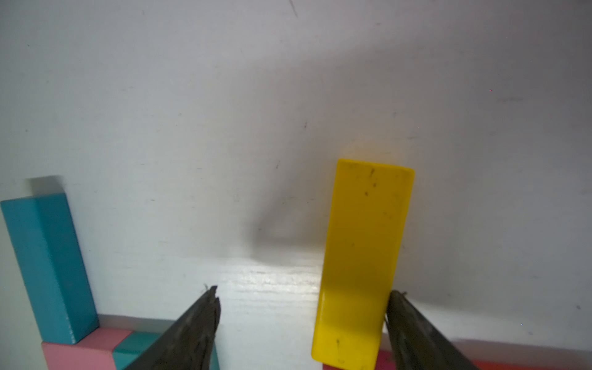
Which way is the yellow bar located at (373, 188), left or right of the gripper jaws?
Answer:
right
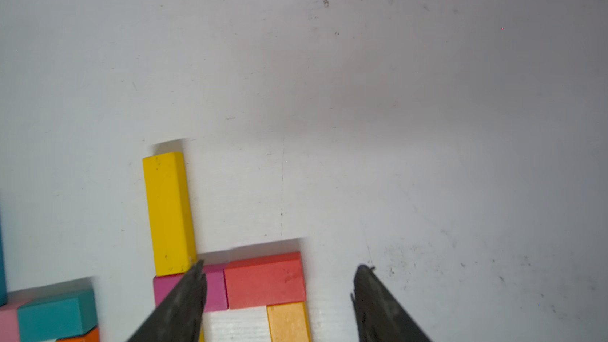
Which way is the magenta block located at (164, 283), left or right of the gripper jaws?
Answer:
left
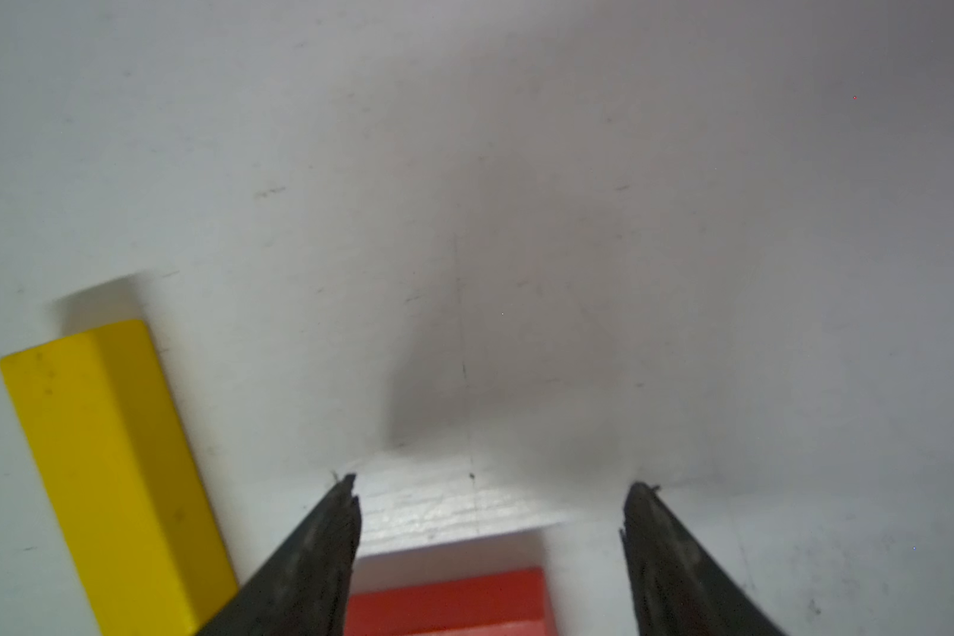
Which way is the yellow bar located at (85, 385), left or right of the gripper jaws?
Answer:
left
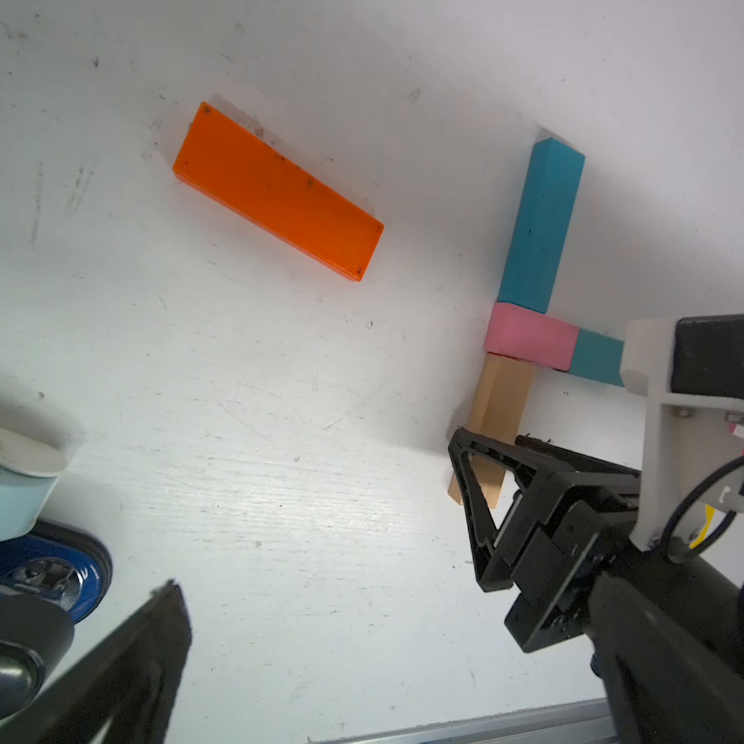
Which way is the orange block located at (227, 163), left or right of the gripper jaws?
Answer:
left
